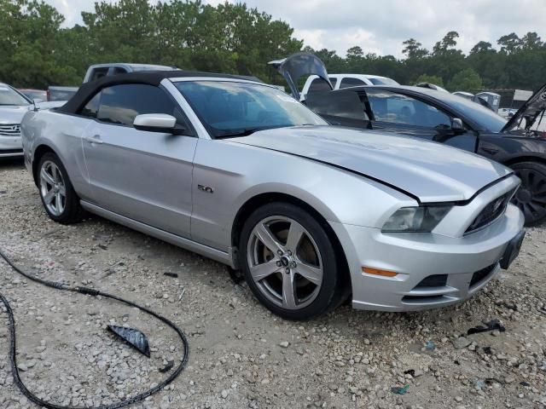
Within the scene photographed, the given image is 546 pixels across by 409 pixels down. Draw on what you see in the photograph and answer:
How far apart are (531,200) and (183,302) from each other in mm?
3901

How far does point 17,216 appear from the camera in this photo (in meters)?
4.55

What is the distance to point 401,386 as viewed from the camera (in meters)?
2.12

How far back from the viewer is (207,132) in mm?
2912

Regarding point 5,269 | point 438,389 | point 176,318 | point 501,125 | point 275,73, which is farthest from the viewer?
point 275,73

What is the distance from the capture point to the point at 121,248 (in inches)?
147

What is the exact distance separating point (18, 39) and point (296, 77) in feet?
89.0

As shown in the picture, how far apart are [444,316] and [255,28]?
4145 centimetres

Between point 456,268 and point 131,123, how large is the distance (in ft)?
8.48

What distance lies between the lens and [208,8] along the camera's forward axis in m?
40.3

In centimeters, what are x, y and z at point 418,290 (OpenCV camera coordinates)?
(75, 45, 224)

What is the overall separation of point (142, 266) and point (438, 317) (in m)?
2.18

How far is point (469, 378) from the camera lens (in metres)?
2.18

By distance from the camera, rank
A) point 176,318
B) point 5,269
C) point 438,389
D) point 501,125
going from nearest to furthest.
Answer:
1. point 438,389
2. point 176,318
3. point 5,269
4. point 501,125

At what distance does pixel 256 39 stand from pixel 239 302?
41049 millimetres

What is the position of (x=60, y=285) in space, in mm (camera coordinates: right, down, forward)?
(-1466, 561, 2980)

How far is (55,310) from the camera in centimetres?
271

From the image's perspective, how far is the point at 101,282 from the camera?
10.2 ft

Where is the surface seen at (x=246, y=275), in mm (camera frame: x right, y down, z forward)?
(-173, 459, 2791)

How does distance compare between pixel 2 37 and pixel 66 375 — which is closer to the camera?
pixel 66 375

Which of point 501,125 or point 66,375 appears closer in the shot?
point 66,375

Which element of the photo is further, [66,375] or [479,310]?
[479,310]

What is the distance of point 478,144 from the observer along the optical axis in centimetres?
475
